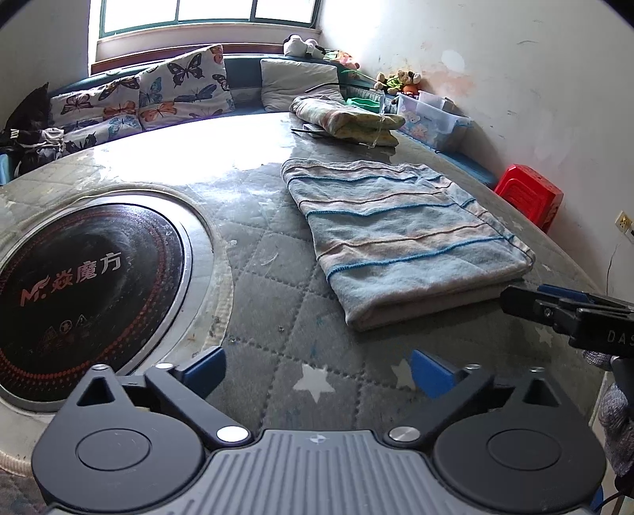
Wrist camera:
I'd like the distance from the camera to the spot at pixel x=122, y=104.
approx. 117.5 centimetres
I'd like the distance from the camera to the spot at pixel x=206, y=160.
approx. 35.0 centimetres
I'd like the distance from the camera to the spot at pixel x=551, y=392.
approx. 6.6 centimetres
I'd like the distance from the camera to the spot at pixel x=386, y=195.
approx. 28.9 centimetres
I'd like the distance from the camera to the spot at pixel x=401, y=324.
approx. 21.0 centimetres
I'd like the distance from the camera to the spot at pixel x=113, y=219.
approx. 24.8 centimetres
